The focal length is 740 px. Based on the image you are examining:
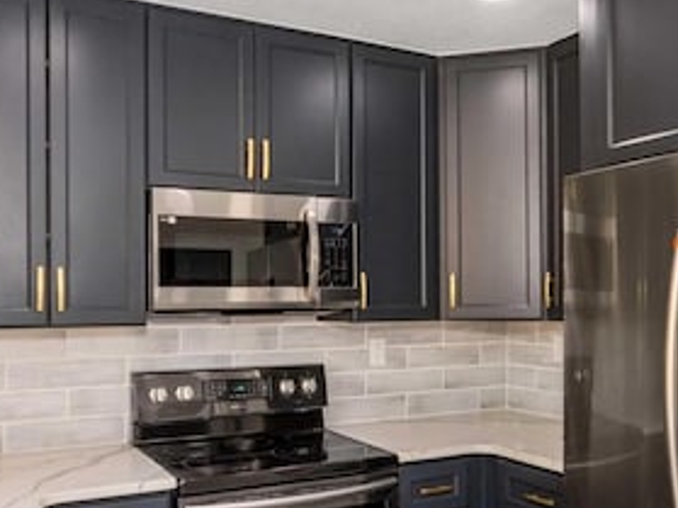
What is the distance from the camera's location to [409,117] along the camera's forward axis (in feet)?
9.86

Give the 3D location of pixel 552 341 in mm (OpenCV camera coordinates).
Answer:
(938, 390, 3198)

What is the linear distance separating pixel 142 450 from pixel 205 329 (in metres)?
0.52

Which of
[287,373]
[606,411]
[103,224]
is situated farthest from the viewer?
[287,373]

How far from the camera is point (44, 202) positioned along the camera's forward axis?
93.0 inches

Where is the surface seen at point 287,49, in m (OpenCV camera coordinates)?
(-0.18, -0.73, 2.76)

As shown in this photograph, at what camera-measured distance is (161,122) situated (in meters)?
2.53

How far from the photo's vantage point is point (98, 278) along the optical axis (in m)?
2.42

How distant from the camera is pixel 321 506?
231cm

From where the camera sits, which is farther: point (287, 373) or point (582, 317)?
point (287, 373)

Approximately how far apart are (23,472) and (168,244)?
0.84m

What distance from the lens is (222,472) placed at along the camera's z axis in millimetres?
2205

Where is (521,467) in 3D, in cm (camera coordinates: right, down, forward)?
(64, 75, 253)

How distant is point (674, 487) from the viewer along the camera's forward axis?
5.41ft

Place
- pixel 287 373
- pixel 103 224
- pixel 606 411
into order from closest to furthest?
pixel 606 411
pixel 103 224
pixel 287 373

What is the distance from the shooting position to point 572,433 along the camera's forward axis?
6.54 feet

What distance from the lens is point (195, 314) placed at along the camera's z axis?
102 inches

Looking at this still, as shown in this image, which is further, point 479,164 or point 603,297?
point 479,164

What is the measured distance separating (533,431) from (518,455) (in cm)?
43

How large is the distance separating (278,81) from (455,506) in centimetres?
167

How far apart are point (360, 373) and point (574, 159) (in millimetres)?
1216

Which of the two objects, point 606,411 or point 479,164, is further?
point 479,164

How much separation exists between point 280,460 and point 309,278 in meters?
0.66
